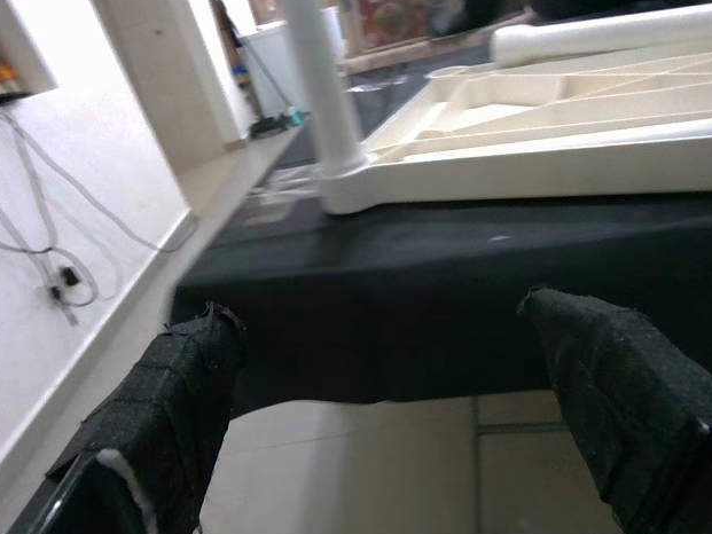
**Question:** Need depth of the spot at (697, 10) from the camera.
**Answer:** 42.7 cm.

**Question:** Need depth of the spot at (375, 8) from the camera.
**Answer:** 118.4 cm.

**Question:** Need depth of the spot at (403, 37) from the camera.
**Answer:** 121.6 cm.

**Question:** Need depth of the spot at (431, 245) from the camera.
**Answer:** 28.7 cm.

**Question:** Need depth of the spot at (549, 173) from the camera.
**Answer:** 28.4 cm.

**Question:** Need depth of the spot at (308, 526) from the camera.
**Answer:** 84.8 cm.

